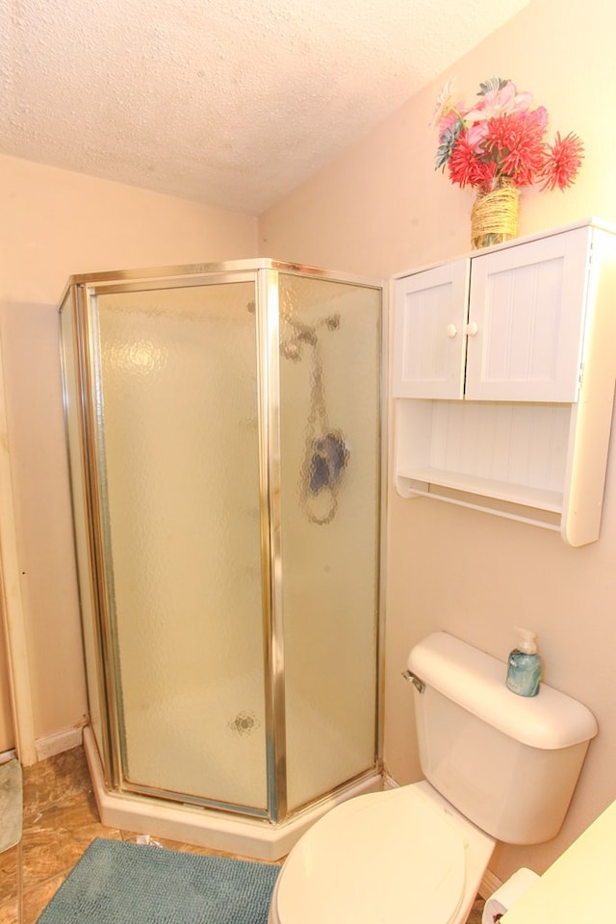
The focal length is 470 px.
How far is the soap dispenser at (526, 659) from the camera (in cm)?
111.2
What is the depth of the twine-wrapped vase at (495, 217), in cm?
105.4
